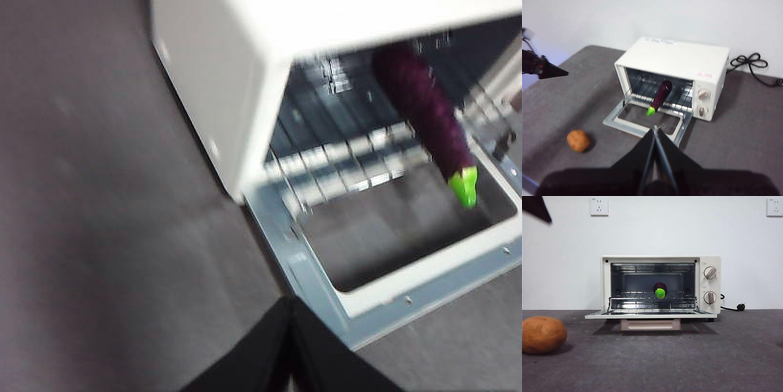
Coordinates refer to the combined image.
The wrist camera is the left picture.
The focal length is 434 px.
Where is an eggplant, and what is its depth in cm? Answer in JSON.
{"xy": [426, 102], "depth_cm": 37.3}
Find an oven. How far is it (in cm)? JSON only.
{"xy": [216, 70], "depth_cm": 31.2}
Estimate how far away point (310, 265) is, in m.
0.362
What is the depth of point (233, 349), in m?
0.097
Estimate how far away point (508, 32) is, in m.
0.407
